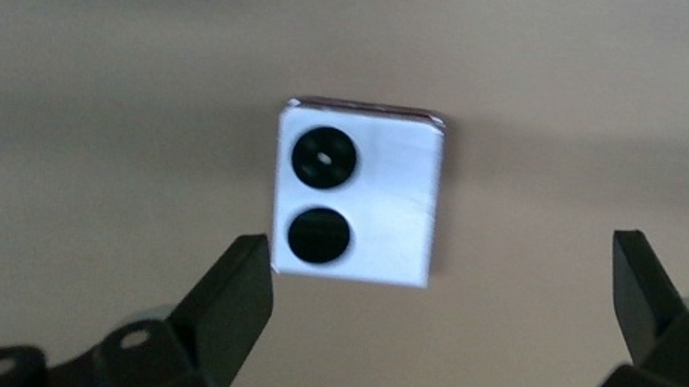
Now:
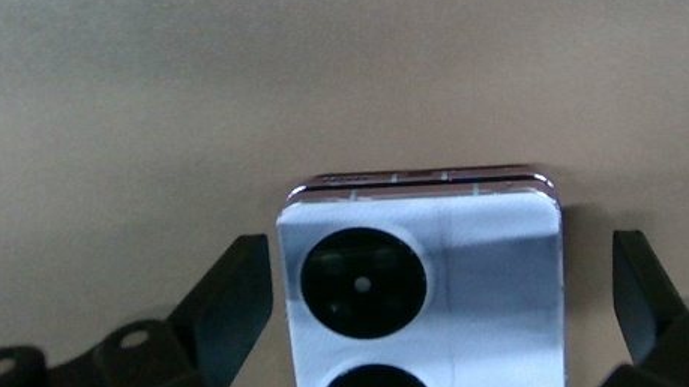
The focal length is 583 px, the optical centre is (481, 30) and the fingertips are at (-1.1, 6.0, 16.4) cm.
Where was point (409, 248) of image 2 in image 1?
[353, 143]
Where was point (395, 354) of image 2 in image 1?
[335, 202]
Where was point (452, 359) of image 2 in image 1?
[367, 210]
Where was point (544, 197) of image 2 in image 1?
[432, 127]
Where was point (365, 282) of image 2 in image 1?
[325, 157]
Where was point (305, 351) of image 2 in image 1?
[285, 192]
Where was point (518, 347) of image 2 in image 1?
[405, 210]
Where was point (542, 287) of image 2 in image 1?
[425, 177]
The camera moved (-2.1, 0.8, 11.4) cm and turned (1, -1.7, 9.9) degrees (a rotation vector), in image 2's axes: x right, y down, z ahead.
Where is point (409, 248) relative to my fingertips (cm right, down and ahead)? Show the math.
Same point in image 1: (353, 143)
Lens distortion: small
Corrected for the turn = (353, 143) rotated by (-1, 1.7, -9.9) degrees = (393, 172)
Disparity in y = 172 − 248 = -76 px
Pixels from centre = 172 − 30 = 142 px
Depth = (focal length × move down − pixels from centre × move ahead) / disparity = (583 × 0.8 − 142 × 11.4) / (-76) = (466.4 − 1618.8) / (-76) = -1152.4 / (-76) = 15.2 cm
Right of the camera = (x − centre x) × depth / focal length = (409 − 481) × 15.2 / 583 = -1.9 cm
Down from the camera = (y − centre y) × depth / focal length = (248 − 30) × 15.2 / 583 = 5.7 cm
Offset = (right, down, depth) − fingertips = (-1.9, 5.7, 15.2) − (-1.1, 6.0, 16.4) = (-0.8, -0.3, -1.2) cm
Between the fingers? yes
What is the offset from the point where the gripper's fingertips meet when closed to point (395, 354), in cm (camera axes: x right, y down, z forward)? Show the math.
Same point in image 1: (335, 202)
Lens distortion: small
Corrected for the turn = (335, 202) rotated by (-1, 1.7, -9.9) degrees = (385, 233)
Disparity in y = 233 − 354 = -121 px
Pixels from centre = 233 − 30 = 203 px
Depth = (focal length × move down − pixels from centre × move ahead) / disparity = (583 × 0.8 − 203 × 11.4) / (-121) = (466.4 − 2314.2) / (-121) = -1847.8 / (-121) = 15.3 cm
Right of the camera = (x − centre x) × depth / focal length = (395 − 481) × 15.3 / 583 = -2.3 cm
Down from the camera = (y − centre y) × depth / focal length = (354 − 30) × 15.3 / 583 = 8.5 cm
Offset = (right, down, depth) − fingertips = (-2.3, 8.5, 15.3) − (-1.1, 6.0, 16.4) = (-1.2, 2.5, -1.1) cm
Between the fingers? no
